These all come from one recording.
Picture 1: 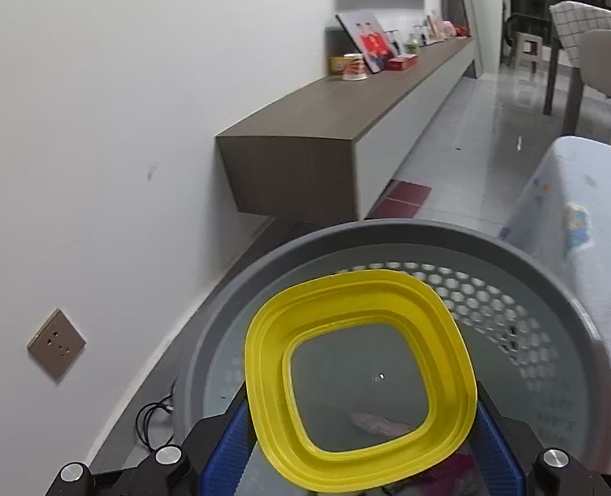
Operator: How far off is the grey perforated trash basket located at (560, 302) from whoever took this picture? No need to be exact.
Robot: approx. 19 cm
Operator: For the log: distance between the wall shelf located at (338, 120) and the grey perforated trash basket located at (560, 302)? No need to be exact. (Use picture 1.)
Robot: approx. 60 cm
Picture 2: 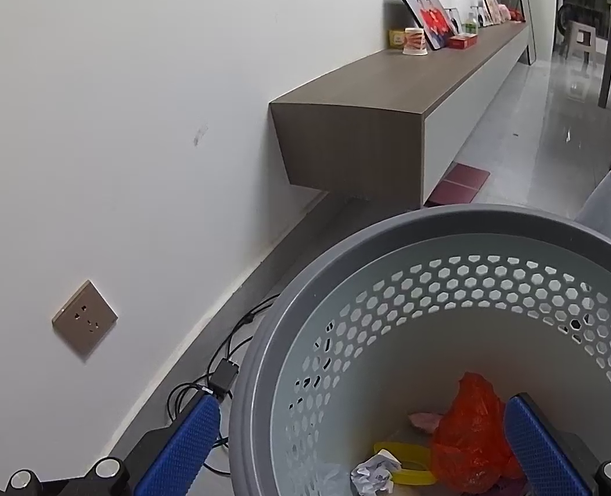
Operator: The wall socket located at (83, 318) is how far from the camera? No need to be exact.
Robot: approx. 46 cm
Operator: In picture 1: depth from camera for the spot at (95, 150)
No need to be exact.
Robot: approx. 50 cm
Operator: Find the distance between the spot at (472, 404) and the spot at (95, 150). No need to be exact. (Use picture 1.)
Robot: approx. 61 cm
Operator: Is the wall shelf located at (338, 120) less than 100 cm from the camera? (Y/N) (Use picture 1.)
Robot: Y
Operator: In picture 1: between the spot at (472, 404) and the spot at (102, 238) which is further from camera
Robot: the spot at (102, 238)
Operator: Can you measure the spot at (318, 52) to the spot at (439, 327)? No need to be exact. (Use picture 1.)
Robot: approx. 112 cm
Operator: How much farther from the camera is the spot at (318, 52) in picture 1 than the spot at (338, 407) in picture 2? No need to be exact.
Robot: 78 cm
